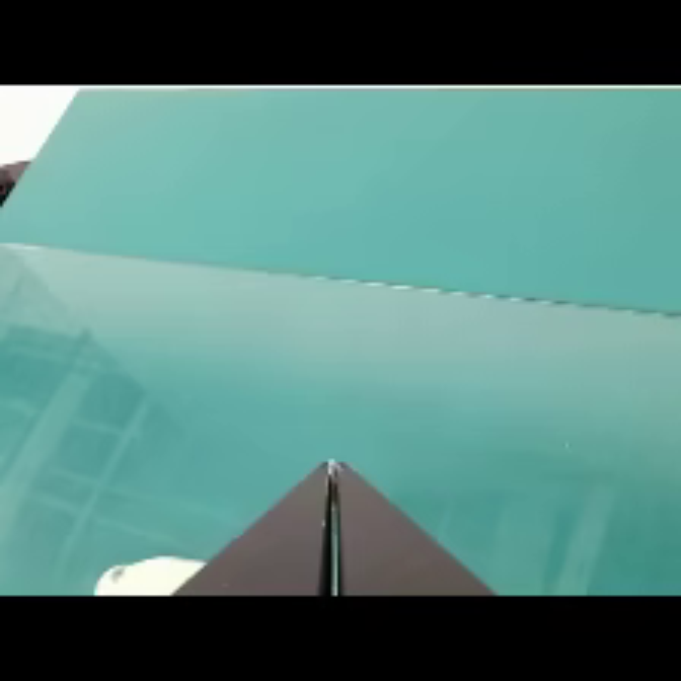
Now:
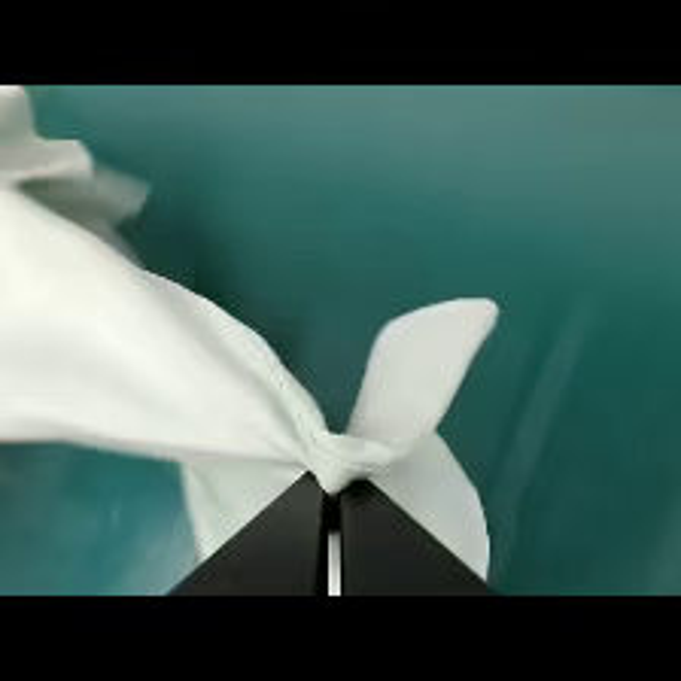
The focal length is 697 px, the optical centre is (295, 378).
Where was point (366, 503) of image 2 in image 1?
on the gripper
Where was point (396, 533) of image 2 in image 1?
on the gripper
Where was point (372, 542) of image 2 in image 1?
on the gripper
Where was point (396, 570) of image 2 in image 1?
on the gripper
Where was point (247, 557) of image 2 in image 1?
on the gripper
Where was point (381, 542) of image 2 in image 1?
on the gripper
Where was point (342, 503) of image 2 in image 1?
on the gripper
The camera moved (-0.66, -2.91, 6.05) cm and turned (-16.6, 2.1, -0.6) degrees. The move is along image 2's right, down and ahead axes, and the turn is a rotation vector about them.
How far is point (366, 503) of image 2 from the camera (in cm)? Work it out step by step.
In image 1: it moves with the camera, so can't triangulate
Depth ≈ 14.1 cm
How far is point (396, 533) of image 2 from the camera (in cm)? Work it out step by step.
In image 1: it moves with the camera, so can't triangulate
Depth ≈ 12.6 cm
